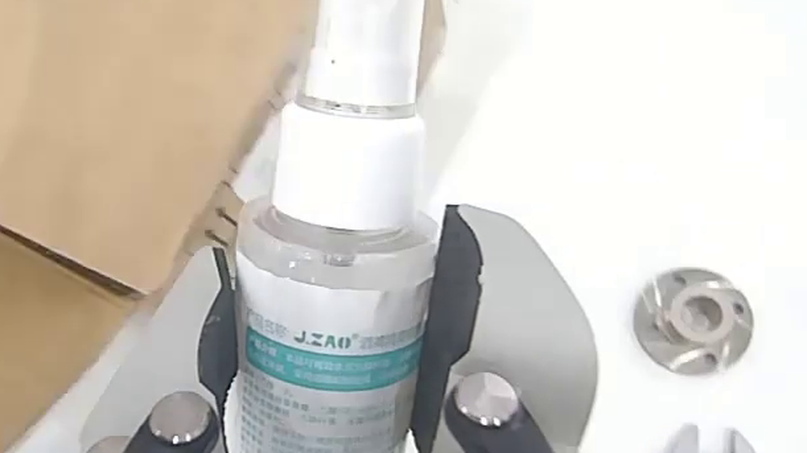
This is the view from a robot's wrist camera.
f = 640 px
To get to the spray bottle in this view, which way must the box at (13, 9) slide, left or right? right
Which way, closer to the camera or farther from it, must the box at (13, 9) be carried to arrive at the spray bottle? closer
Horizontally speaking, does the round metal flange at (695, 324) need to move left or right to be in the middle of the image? left
